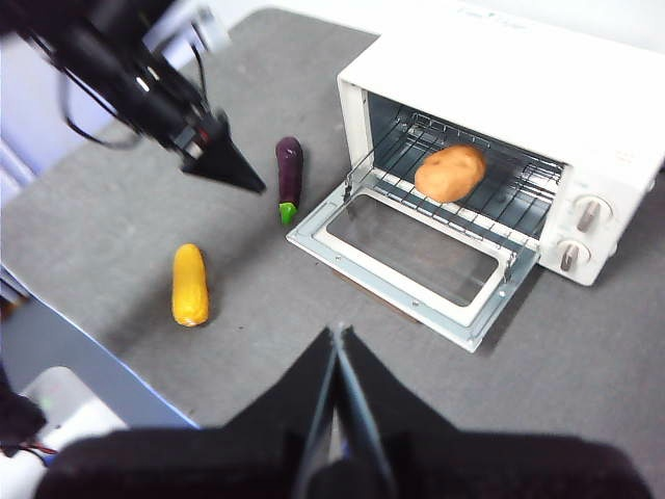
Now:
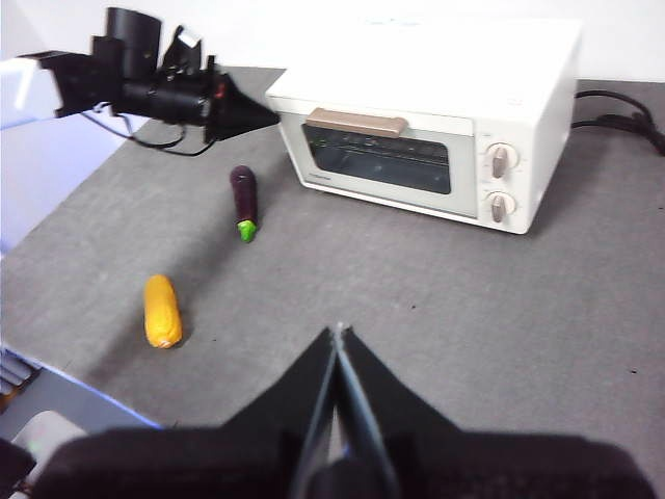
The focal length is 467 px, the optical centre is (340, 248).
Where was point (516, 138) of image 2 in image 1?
[616, 198]
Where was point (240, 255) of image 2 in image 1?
[277, 238]
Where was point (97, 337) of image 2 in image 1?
[119, 297]
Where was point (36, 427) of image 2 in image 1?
[50, 383]
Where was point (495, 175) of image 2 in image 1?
[579, 227]
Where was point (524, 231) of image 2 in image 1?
[589, 283]
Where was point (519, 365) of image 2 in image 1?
[556, 428]
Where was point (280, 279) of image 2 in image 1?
[316, 274]
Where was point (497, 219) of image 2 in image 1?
[564, 268]
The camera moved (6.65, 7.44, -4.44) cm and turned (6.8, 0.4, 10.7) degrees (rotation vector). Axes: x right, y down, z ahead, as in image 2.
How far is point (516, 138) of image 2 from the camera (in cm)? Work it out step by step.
In image 1: (616, 198)
Lens distortion: small
Corrected for the turn = (616, 198) rotated by (-6.8, -0.4, -10.7) degrees = (600, 204)
Disparity in x = 600 - 516 = 84 px
Pixels from centre = 600 - 340 = 260 px
Depth = (focal length * move right - pixels from centre * move ahead) / disparity = (467 * 6.65 - 260 * (-4.44)) / 84 = (3105.55 - (-1154.4)) / 84 = 4259.95 / 84 = 50.7 cm
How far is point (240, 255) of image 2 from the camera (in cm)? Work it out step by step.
In image 1: (277, 238)
Lens distortion: small
Corrected for the turn = (277, 238) rotated by (-6.8, -0.4, -10.7) degrees = (278, 306)
Disparity in y = 306 - 255 = 51 px
Pixels from centre = 306 - 248 = 58 px
Depth = (focal length * move down - pixels from centre * move ahead) / disparity = (467 * 7.44 - 58 * (-4.44)) / 51 = (3474.48 - (-257.52)) / 51 = 3732 / 51 = 73.2 cm
